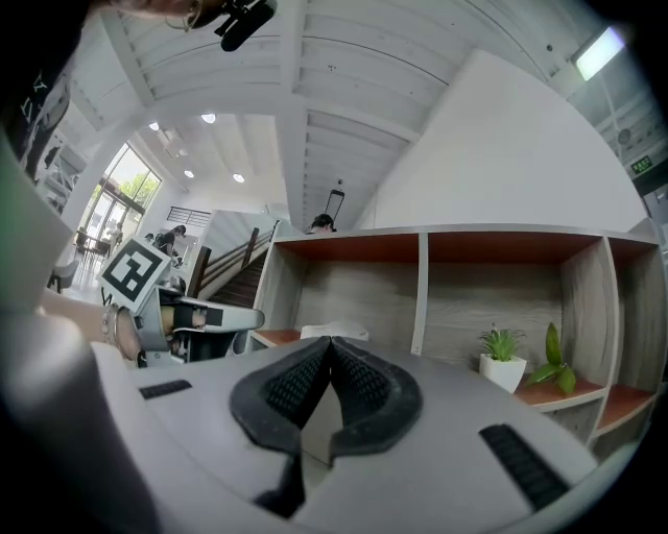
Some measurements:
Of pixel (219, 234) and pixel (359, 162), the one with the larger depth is pixel (219, 234).
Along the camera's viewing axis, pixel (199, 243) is 233 cm out.
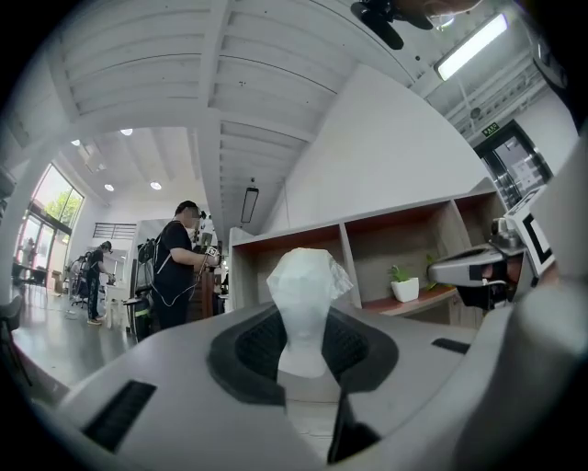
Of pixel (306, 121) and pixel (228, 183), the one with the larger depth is pixel (228, 183).
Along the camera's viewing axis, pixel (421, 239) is 34 cm out.
